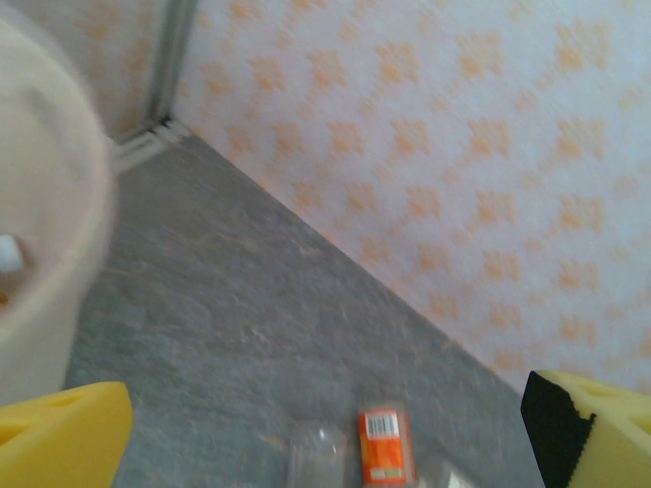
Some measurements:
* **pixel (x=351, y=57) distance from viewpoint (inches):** 19.6
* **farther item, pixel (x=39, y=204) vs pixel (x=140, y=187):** pixel (x=140, y=187)
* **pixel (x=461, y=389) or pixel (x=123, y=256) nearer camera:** pixel (x=123, y=256)
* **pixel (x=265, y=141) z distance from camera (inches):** 24.7
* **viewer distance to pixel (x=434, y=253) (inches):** 23.7
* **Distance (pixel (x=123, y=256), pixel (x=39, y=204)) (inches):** 8.6
